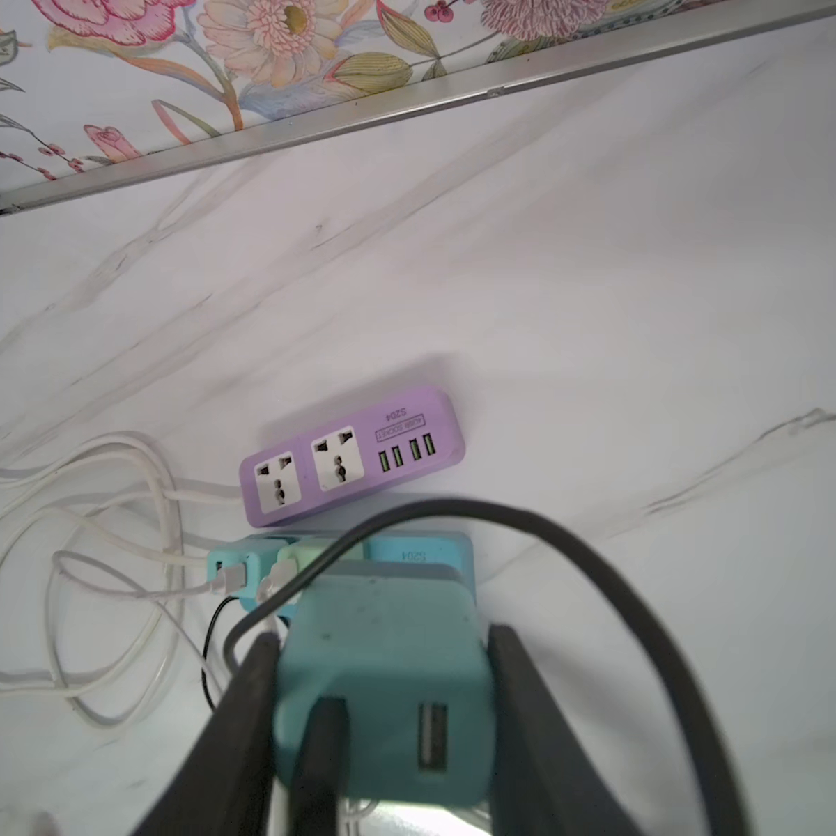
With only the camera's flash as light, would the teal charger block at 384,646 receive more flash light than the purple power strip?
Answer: Yes.
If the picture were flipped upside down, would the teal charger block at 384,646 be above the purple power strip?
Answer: Yes.
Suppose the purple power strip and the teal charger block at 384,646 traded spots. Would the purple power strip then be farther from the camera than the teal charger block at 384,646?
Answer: No.
